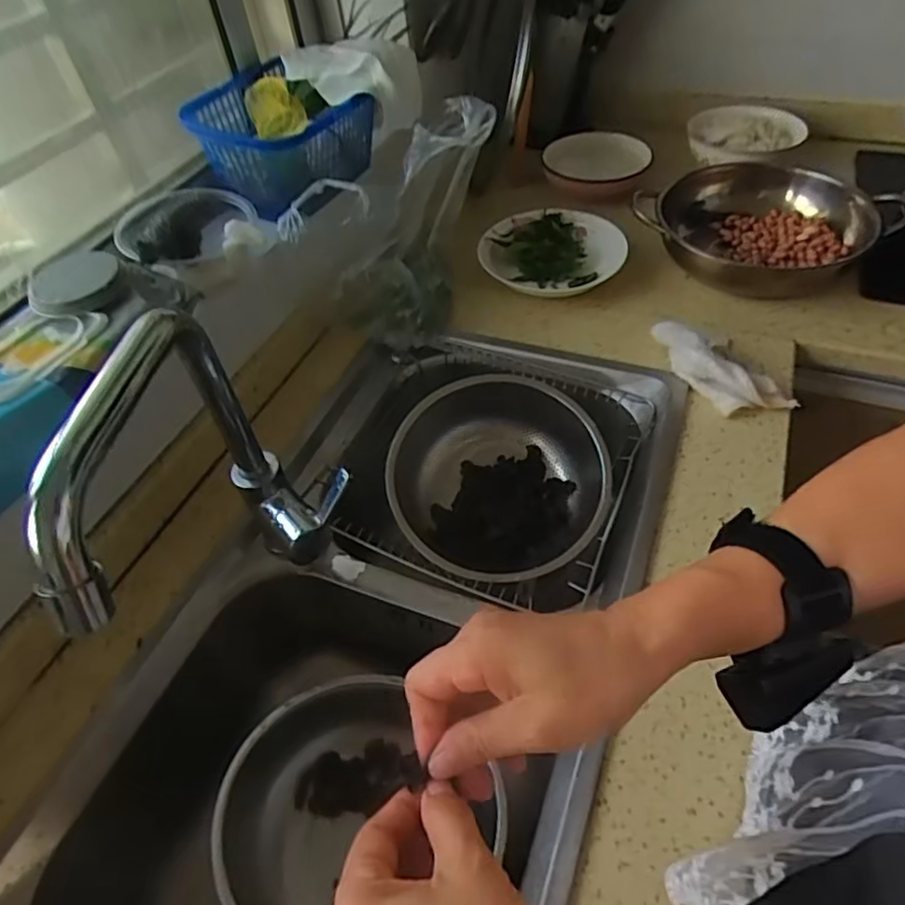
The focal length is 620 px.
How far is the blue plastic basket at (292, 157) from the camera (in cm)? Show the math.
Endpoints: (221, 182), (373, 96)
Actual span ~ 20.5 cm
Apparent span = sqrt((373 - 221)**2 + (182 - 96)**2) = 175 px
Distance = focal length * actual span / apparent span = 620 * 20.5 / 175 = 72.6 cm
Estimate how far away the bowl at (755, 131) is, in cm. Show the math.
Endpoints: (687, 138), (808, 126)
Actual span ~ 19.5 cm
Apparent span = sqrt((808 - 687)**2 + (138 - 126)**2) = 122 px
Distance = focal length * actual span / apparent span = 620 * 19.5 / 122 = 99.1 cm
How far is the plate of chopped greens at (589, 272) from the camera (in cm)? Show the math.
Endpoints: (477, 253), (628, 253)
Actual span ~ 21.1 cm
Apparent span = 628 - 477 = 151 px
Distance = focal length * actual span / apparent span = 620 * 21.1 / 151 = 86.6 cm
